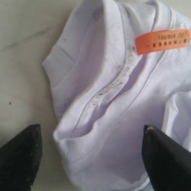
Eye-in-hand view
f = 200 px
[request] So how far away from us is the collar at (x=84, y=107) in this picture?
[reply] Maybe 13.7cm.
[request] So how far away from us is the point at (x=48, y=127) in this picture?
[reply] Maybe 14.3cm.
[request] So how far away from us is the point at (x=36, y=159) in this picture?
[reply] Maybe 11.0cm.
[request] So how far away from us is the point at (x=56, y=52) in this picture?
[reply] Maybe 13.6cm.
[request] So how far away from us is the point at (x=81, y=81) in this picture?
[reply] Maybe 14.1cm.
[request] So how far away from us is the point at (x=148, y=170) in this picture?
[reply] Maybe 11.2cm.
